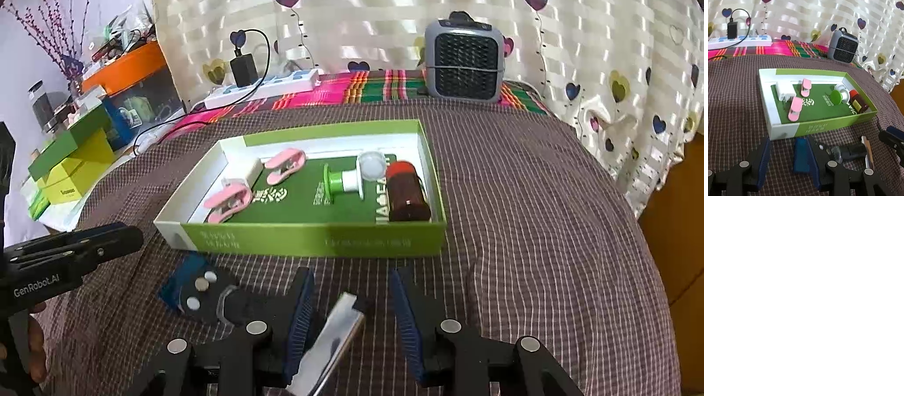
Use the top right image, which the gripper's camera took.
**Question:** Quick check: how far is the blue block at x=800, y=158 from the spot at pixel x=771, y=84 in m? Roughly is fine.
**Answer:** 0.17 metres

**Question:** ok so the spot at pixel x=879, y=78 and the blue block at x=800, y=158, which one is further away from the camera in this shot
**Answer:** the spot at pixel x=879, y=78

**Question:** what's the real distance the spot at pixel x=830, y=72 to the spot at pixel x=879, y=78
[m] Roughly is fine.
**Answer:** 0.69 metres

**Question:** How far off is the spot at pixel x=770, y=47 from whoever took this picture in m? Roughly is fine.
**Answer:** 0.42 metres

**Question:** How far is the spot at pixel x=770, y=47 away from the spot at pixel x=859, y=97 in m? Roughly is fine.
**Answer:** 0.35 metres

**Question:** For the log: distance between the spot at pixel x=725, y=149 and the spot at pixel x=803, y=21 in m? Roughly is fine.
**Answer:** 0.56 metres

